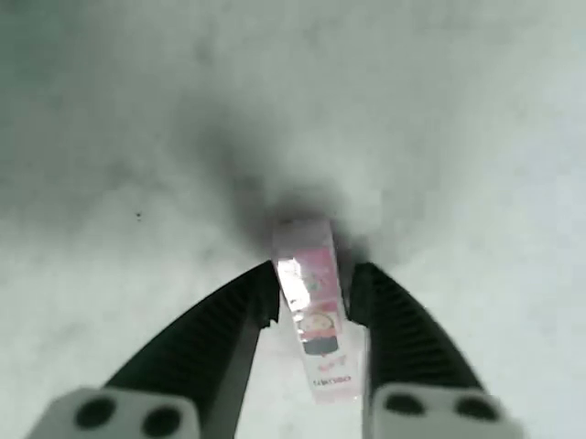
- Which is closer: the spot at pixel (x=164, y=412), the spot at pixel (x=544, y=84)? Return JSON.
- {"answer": "spot at pixel (x=164, y=412)"}
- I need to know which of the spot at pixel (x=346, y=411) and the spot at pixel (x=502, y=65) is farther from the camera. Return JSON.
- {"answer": "spot at pixel (x=346, y=411)"}
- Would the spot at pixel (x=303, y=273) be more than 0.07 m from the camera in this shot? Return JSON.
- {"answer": true}
